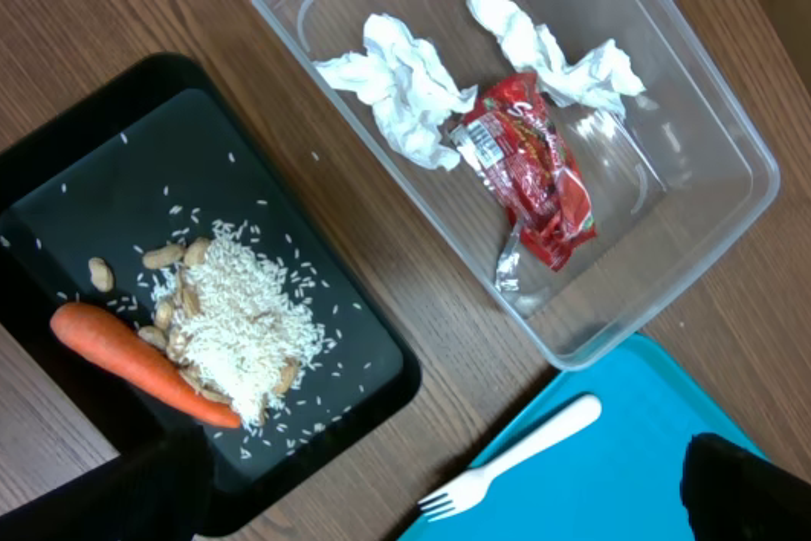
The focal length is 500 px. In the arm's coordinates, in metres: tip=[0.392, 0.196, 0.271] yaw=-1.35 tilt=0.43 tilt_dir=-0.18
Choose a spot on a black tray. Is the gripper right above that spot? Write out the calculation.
Black tray: pixel (147, 152)
Going straight down, the gripper lands at: (382, 297)
Error right in the image ≈ -0.157 m
Error up in the image ≈ 0.099 m
Image right, in the arm's axes = (cos(yaw), sin(yaw)) = (cos(-1.35), sin(-1.35)) = (0.219, -0.976)
Image up, in the arm's axes = (-sin(yaw), cos(yaw)) = (0.976, 0.219)
Move = error right * image right + error up * image up = -0.157 * (0.219, -0.976) + 0.099 * (0.976, 0.219) = (0.062, 0.175) m
New position = tip + move = (0.392, 0.196) + (0.062, 0.175) = (0.454, 0.371) m
Distance to move = sqrt(0.062^2 + 0.175^2) = 0.186 m
Lined up (within 0.02 m)? 0.186 >= 0.02, so no
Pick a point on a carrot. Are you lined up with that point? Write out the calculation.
Carrot: pixel (92, 333)
Going straight down, the gripper lands at: (382, 297)
Error right in the image ≈ -0.182 m
Error up in the image ≈ -0.020 m
Image right, in the arm's axes = (cos(yaw), sin(yaw)) = (cos(-1.35), sin(-1.35)) = (0.219, -0.976)
Image up, in the arm's axes = (-sin(yaw), cos(yaw)) = (0.976, 0.219)
Move = error right * image right + error up * image up = -0.182 * (0.219, -0.976) + (-0.020) * (0.976, 0.219) = (-0.059, 0.173) m
New position = tip + move = (0.392, 0.196) + (-0.059, 0.173) = (0.333, 0.369) m
Distance to move = sqrt((-0.059)^2 + 0.173^2) = 0.183 m
Lined up (within 0.02 m)? 0.183 >= 0.02, so no
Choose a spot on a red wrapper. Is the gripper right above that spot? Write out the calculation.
Red wrapper: pixel (510, 144)
Going straight down, the gripper lands at: (382, 297)
Error right in the image ≈ 0.087 m
Error up in the image ≈ 0.110 m
Image right, in the arm's axes = (cos(yaw), sin(yaw)) = (cos(-1.35), sin(-1.35)) = (0.219, -0.976)
Image up, in the arm's axes = (-sin(yaw), cos(yaw)) = (0.976, 0.219)
Move = error right * image right + error up * image up = 0.087 * (0.219, -0.976) + 0.110 * (0.976, 0.219) = (0.126, -0.061) m
New position = tip + move = (0.392, 0.196) + (0.126, -0.061) = (0.518, 0.135) m
Distance to move = sqrt(0.126^2 + (-0.061)^2) = 0.140 m
Lined up (within 0.02 m)? 0.140 >= 0.02, so no
